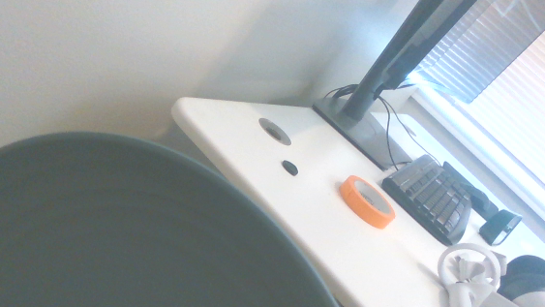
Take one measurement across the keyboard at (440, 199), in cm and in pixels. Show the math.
Physical size ≈ 19.2 cm
Edge pixels: (406, 167), (467, 225)
Size in the image = √((467 - 406)² + (225 - 167)²) = 84 px
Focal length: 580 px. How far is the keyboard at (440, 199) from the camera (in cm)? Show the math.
Distance = focal length × physical size / size in the image = 580 × 19.2 / 84 = 132.6 cm
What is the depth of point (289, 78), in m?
1.303
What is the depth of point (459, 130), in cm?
209.0
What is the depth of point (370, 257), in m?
0.863
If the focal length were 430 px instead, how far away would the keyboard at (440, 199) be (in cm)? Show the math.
Distance = focal length × physical size / size in the image = 430 × 19.2 / 84 = 98.3 cm
